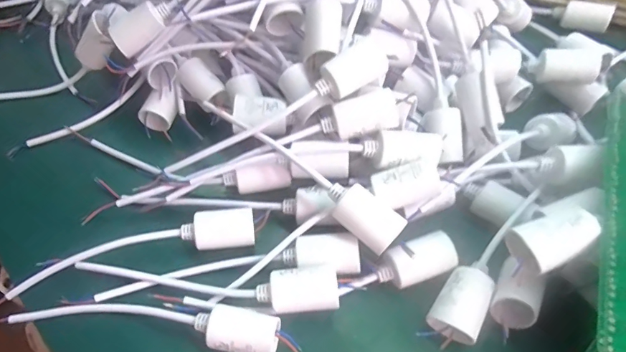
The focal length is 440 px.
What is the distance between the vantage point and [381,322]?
0.29 m

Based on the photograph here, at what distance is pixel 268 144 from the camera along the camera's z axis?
0.33 m

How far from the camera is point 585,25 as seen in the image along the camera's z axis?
1.655 feet

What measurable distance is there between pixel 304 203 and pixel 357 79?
98 millimetres

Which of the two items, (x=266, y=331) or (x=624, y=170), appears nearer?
(x=266, y=331)

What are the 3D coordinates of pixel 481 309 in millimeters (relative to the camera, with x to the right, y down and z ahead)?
(107, 86, 288)

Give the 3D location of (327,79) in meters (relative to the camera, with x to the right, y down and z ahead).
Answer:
(0.009, -0.068, 0.326)

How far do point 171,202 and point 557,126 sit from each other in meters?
0.31

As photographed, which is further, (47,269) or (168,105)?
(168,105)

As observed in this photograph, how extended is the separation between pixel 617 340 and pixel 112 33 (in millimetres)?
405

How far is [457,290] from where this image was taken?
0.953 feet

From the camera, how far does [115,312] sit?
0.29 metres

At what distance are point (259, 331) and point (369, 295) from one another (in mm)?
84

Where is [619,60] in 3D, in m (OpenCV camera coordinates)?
(0.300, -0.112, 0.478)

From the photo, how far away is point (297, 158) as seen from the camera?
327mm

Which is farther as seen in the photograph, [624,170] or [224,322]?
[624,170]

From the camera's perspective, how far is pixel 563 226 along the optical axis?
274 mm

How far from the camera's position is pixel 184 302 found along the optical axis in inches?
11.24

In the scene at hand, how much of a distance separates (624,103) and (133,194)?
0.36 m

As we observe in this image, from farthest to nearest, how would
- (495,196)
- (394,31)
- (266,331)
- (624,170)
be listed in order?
(394,31) → (495,196) → (624,170) → (266,331)

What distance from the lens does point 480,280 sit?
295 millimetres

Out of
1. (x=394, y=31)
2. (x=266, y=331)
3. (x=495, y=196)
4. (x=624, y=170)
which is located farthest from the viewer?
(x=394, y=31)

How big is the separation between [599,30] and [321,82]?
346mm
